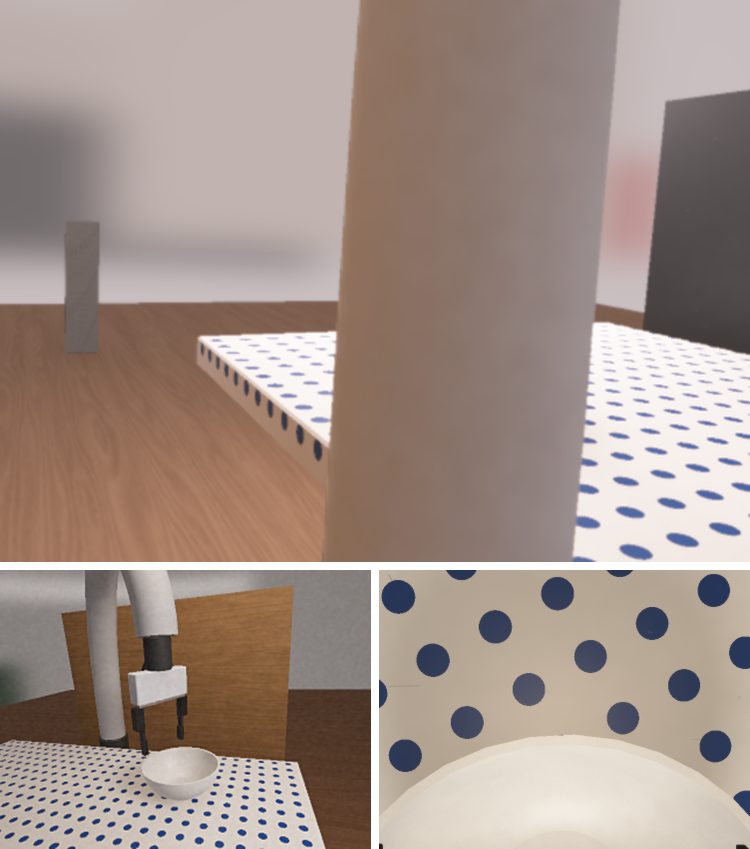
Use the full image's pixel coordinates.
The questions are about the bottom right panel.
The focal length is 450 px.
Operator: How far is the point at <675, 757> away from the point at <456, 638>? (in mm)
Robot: About 108 mm
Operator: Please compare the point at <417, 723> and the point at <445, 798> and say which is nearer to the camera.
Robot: The point at <445, 798>
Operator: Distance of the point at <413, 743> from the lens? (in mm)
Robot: About 194 mm
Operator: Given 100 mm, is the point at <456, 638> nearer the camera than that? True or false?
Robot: False
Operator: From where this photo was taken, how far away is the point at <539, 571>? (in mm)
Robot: About 193 mm
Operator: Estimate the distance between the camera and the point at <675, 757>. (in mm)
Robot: About 197 mm
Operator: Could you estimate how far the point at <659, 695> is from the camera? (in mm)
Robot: About 196 mm
